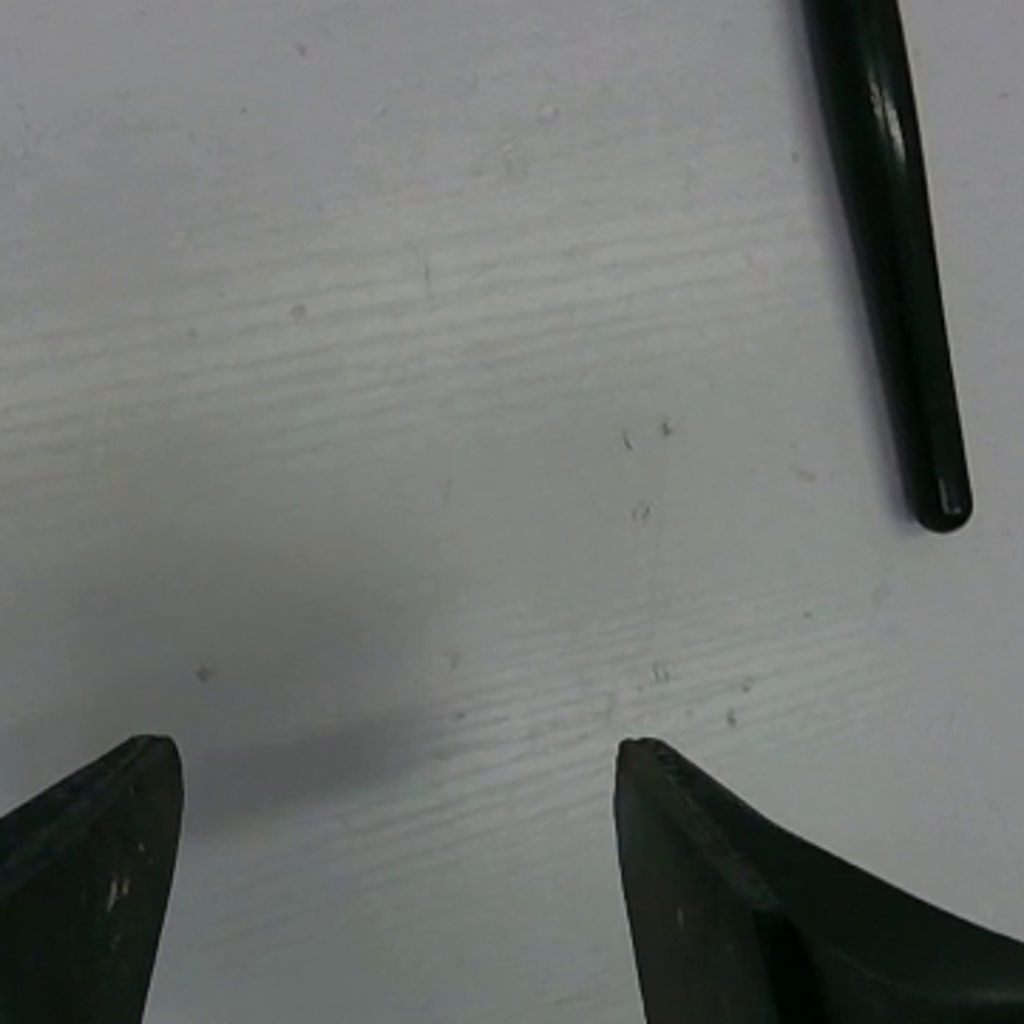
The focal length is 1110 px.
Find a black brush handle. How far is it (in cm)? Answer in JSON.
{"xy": [877, 160], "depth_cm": 19.6}
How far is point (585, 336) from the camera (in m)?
0.197
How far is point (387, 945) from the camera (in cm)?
20.9
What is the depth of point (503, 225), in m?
0.191
